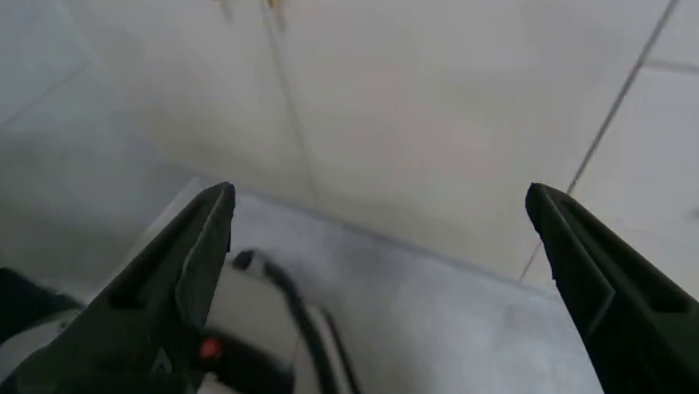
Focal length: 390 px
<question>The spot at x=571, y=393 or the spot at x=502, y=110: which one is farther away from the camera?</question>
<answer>The spot at x=571, y=393.</answer>
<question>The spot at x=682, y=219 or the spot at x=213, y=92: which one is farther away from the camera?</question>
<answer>The spot at x=213, y=92.</answer>
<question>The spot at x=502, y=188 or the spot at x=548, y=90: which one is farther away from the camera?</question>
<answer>The spot at x=502, y=188.</answer>
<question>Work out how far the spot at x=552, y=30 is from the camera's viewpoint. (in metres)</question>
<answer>0.348 meters.</answer>
